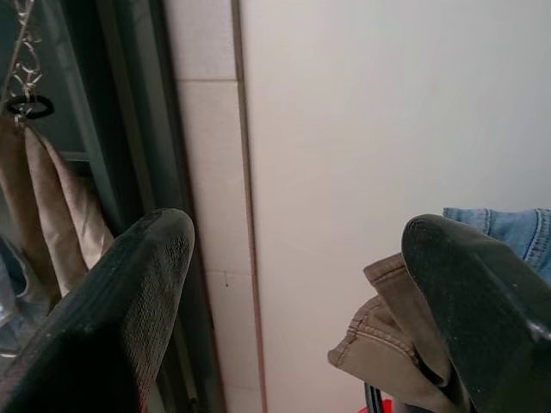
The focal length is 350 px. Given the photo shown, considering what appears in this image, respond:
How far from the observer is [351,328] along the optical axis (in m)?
0.274

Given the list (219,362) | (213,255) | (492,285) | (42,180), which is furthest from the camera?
(219,362)

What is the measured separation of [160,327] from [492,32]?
0.449m

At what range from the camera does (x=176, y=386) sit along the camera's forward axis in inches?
27.29

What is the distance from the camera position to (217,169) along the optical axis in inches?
20.13

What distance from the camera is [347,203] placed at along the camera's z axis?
1.648 ft

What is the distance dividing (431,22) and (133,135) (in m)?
0.391

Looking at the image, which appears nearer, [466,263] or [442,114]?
[466,263]

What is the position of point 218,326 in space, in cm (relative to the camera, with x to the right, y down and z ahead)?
(-11.7, 22.7, 66.8)

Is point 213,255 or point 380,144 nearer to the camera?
point 380,144

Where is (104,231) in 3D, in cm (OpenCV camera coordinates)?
(-22.7, 3.0, 45.2)

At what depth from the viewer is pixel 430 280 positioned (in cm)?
8.7

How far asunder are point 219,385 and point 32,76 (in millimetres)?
652

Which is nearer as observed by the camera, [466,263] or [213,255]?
[466,263]

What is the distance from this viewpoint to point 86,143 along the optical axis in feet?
1.391

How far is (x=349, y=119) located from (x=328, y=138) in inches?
1.46

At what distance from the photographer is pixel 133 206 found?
496mm

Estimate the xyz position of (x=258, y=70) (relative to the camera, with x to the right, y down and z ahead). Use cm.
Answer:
(-2.6, -17.6, 44.5)

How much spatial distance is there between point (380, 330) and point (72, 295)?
235 mm

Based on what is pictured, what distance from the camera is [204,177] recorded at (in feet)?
1.713

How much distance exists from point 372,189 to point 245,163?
18.1 cm

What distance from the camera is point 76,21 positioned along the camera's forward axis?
1.222ft

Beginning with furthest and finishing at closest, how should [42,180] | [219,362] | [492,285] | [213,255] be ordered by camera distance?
[219,362] → [213,255] → [42,180] → [492,285]
